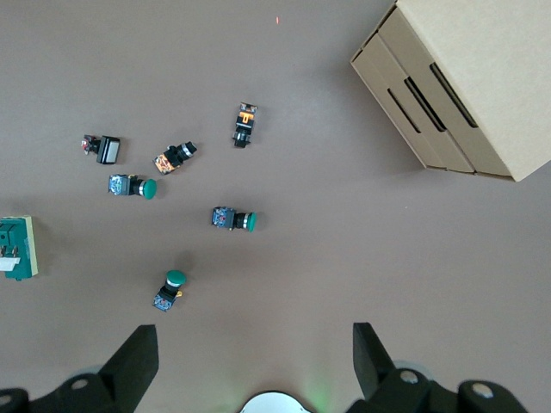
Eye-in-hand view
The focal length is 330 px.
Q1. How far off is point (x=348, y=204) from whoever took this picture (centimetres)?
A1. 64 centimetres

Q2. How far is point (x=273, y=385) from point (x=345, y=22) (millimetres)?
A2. 730 millimetres

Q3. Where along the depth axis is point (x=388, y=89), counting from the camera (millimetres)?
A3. 527 millimetres

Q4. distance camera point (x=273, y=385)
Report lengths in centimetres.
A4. 71 centimetres

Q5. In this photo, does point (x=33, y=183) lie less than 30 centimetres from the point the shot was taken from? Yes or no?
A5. no

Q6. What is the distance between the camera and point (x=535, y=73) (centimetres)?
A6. 35 centimetres

